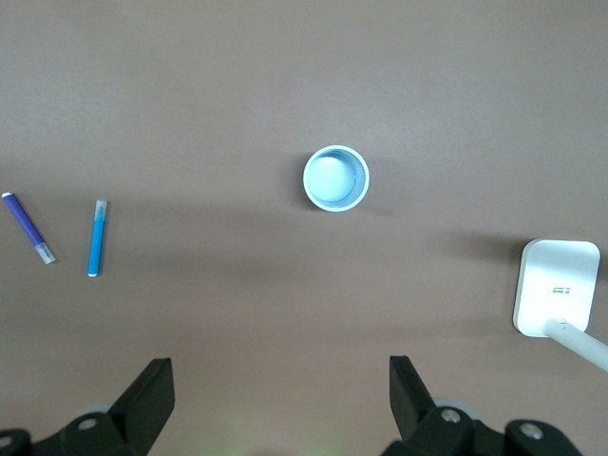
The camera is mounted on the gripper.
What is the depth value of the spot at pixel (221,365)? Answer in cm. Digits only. 65.6
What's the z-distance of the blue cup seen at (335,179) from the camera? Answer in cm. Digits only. 59.0
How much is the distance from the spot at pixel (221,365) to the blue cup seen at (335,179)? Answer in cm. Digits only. 38.6
